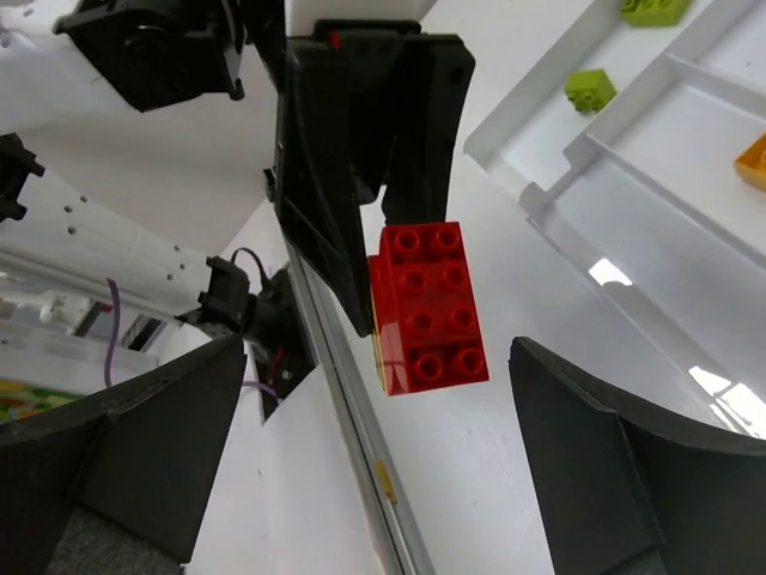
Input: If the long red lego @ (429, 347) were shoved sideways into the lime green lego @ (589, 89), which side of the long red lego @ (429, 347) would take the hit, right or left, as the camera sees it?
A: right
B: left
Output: A
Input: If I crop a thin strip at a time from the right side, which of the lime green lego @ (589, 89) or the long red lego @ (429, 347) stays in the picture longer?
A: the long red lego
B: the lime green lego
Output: A
